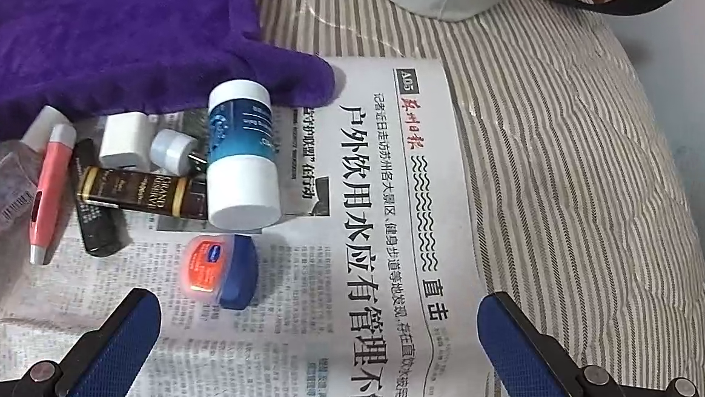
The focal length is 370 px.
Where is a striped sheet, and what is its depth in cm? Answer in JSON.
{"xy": [579, 209], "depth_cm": 20.8}
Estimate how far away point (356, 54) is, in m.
0.253
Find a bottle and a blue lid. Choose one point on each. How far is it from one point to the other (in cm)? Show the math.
Bottle: pixel (243, 174), depth ~ 17.3 cm
Blue lid: pixel (239, 286), depth ~ 16.1 cm
Gap in the image plane ~ 5.1 cm
Depth gap = 17.3 - 16.1 = 1.2 cm
Total distance = sqrt(gap in the image plane**2 + depth gap**2) = sqrt(5.1**2 + 1.2**2) = 5.2 cm
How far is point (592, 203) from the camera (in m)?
0.209
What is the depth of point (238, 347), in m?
0.152
